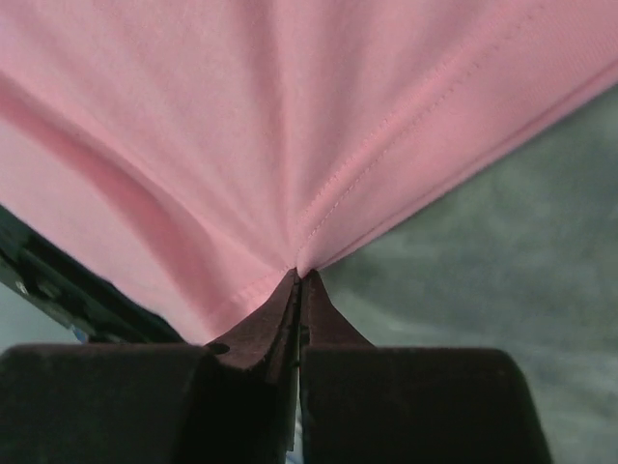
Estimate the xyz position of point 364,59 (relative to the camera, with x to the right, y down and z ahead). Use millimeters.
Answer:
(12, -44, 97)

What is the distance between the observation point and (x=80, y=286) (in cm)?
24.5

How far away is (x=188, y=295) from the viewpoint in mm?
201

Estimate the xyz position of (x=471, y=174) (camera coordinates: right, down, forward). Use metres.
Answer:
(0.043, -0.015, 0.106)

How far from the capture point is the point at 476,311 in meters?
0.141

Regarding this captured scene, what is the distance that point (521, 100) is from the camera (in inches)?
3.53

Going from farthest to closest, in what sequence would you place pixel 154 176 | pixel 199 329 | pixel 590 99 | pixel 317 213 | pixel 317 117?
pixel 199 329 → pixel 154 176 → pixel 317 213 → pixel 317 117 → pixel 590 99

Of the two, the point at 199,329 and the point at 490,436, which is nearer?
the point at 490,436

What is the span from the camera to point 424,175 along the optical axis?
0.111 m

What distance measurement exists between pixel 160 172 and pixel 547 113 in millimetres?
135

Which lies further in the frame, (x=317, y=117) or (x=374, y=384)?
(x=317, y=117)

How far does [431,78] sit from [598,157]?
45mm

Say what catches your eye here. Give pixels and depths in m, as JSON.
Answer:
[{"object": "pink cloth", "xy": [242, 127], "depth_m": 0.125}]

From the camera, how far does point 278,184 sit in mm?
135

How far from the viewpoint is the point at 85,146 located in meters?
0.164

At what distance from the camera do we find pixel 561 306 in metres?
0.125

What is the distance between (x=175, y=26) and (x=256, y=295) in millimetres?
119
